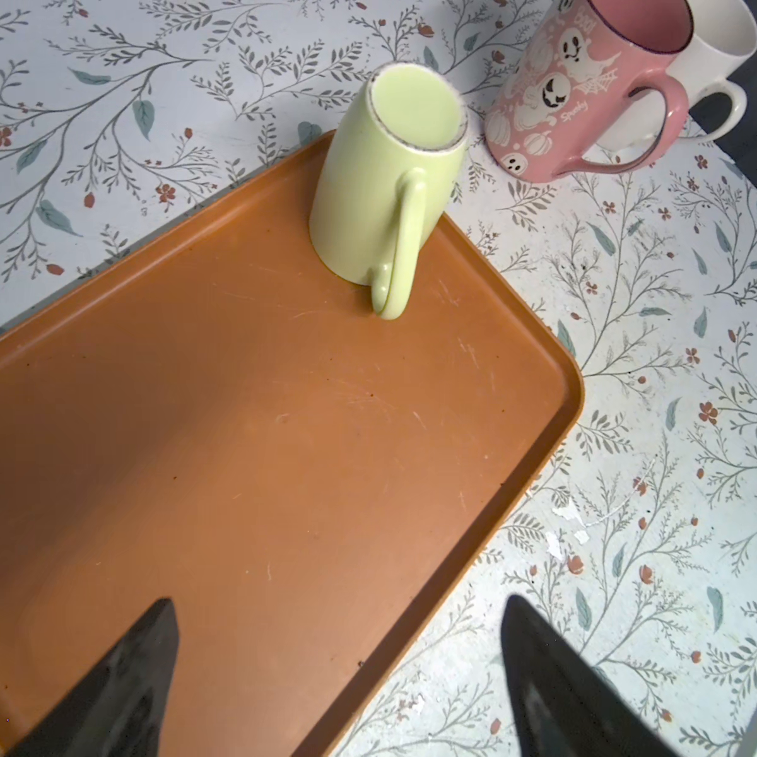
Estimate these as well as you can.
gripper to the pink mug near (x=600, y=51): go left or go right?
Right, that's it.
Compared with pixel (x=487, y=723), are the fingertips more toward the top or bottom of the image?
The fingertips are nearer the top of the image than pixel (x=487, y=723).
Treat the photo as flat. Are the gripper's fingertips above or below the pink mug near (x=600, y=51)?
In the photo, the gripper's fingertips are below the pink mug near (x=600, y=51).
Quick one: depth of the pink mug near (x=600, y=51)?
Roughly 26.3 cm.
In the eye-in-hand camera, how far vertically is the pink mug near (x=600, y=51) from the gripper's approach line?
A correction of 13.9 cm up.
